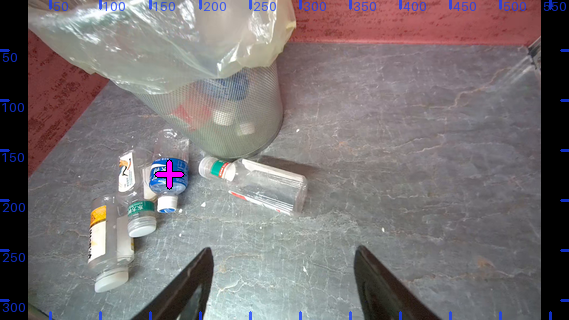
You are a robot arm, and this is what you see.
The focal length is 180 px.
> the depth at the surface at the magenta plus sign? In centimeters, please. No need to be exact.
Approximately 33 centimeters.
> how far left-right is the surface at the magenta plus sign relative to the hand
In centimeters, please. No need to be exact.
20 centimeters left.
